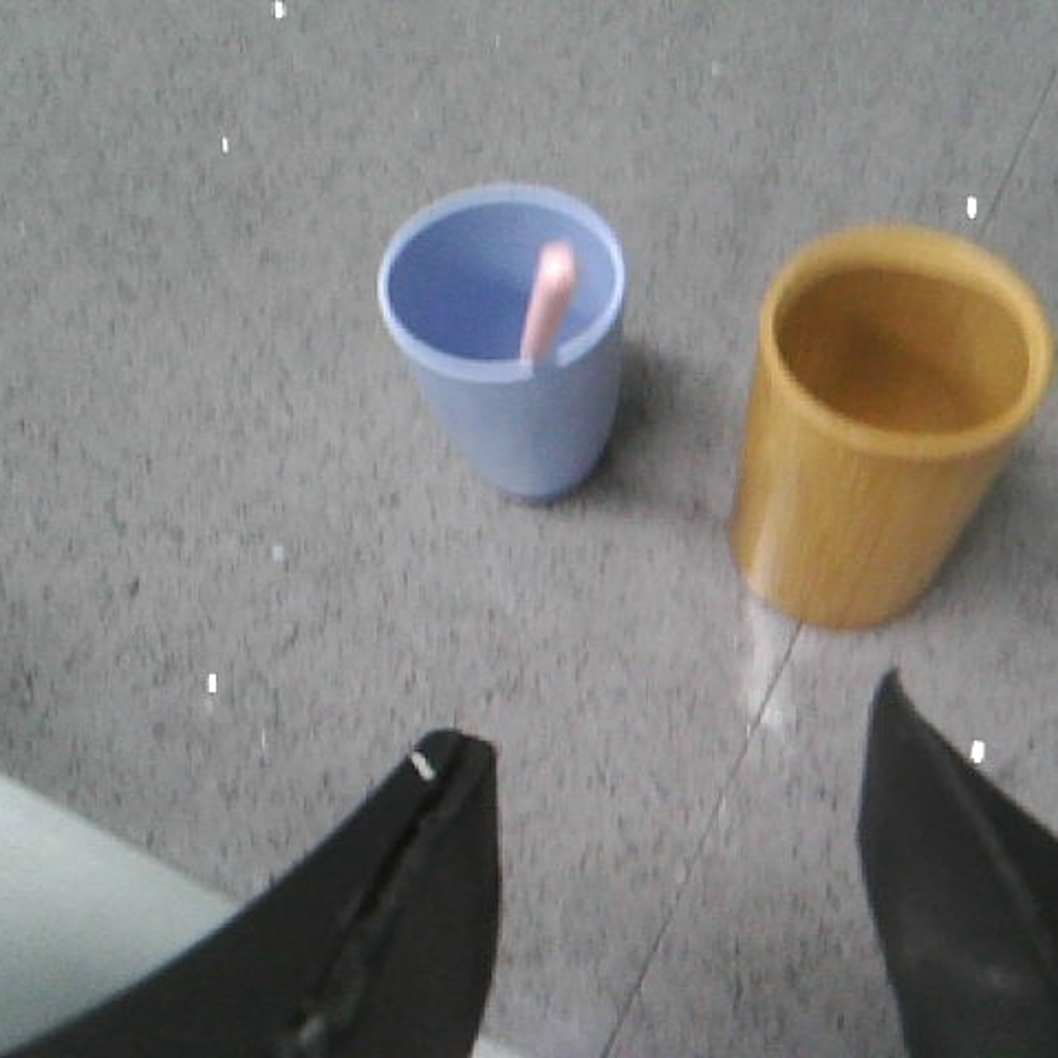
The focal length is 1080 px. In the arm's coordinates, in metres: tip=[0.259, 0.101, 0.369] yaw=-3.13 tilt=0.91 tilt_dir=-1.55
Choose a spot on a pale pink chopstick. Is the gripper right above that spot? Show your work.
Pale pink chopstick: pixel (547, 303)
Where the gripper would land: (690, 1044)
Offset right in the image ≈ -0.028 m
Offset up in the image ≈ 0.136 m
Image right, in the arm's axes = (cos(yaw), sin(yaw)) = (cos(-3.13), sin(-3.13)) = (-1.000, -0.012)
Image up, in the arm's axes = (-sin(yaw), cos(yaw)) = (0.012, -1.000)
Move = offset right × image right + offset up × image up = -0.028 × (-1.000, -0.012) + 0.136 × (0.012, -1.000) = (0.030, -0.136) m
Target = tip + move = (0.259, 0.101) + (0.030, -0.136) = (0.289, -0.035) m
Distance to move = √(0.030² + (-0.136)²) = 0.139 m
Lined up (within 0.02 m)? 0.139 ≥ 0.02, so no
